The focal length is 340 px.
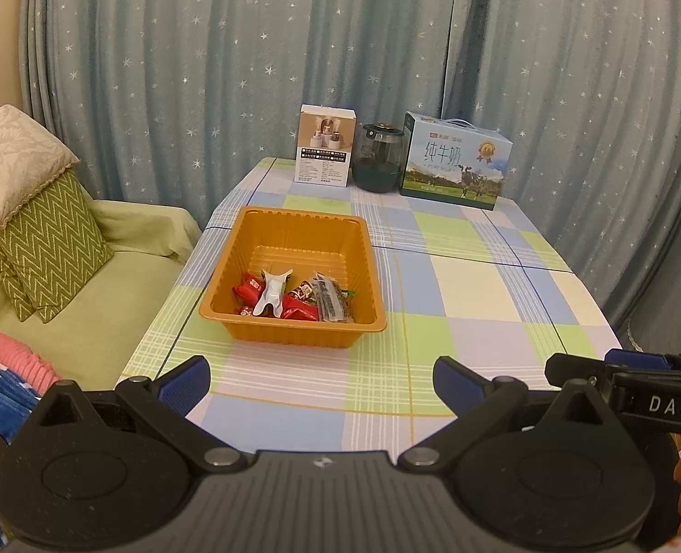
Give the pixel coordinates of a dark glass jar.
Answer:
(379, 156)

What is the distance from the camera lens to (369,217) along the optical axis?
2.432ft

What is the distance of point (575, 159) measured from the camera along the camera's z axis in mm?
972

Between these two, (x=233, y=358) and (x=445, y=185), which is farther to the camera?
(x=445, y=185)

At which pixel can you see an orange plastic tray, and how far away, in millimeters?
[244, 257], 528 millimeters

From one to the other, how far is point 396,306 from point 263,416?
0.872 feet

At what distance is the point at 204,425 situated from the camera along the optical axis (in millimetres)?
323

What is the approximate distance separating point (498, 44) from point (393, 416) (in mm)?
1012

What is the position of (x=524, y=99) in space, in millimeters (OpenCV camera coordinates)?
(589, -555, 858)

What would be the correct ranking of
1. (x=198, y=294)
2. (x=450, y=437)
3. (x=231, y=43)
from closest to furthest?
1. (x=450, y=437)
2. (x=198, y=294)
3. (x=231, y=43)

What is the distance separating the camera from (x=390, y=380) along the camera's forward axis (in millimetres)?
408

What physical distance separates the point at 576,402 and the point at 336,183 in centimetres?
82.5

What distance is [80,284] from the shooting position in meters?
0.86

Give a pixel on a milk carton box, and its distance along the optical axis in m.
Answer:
[457,163], 0.809 m

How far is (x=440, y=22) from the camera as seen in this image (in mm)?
709

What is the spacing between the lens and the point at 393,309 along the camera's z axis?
0.52 meters

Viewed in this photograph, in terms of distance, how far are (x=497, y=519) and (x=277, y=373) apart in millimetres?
374

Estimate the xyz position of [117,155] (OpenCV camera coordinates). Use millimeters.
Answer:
(-812, -447, 1002)

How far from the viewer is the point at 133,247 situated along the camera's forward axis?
1061mm

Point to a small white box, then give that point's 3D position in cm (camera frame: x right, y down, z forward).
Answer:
[327,147], at (-3.1, -31.5, 79.4)

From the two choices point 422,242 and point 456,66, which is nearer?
point 422,242
